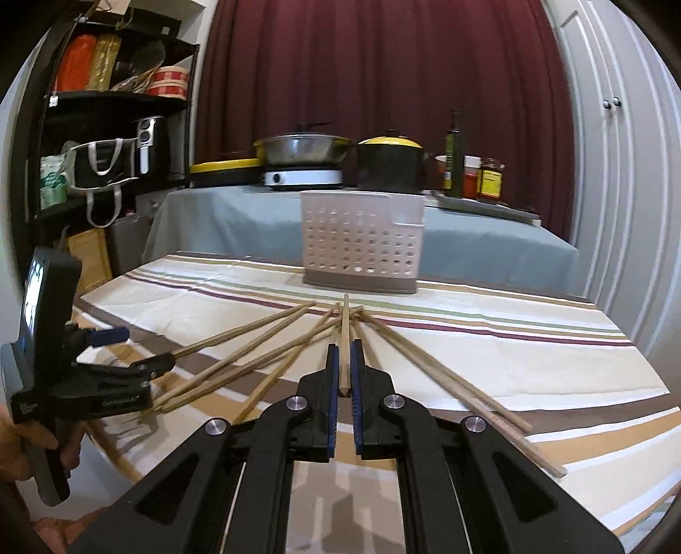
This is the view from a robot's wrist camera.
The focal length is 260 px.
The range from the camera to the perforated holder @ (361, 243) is 38 cm.
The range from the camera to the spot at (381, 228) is 36 cm.
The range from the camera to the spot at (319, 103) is 97 cm.
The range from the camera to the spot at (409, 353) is 25 cm.
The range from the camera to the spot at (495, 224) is 53 cm.
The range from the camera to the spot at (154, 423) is 15 cm.
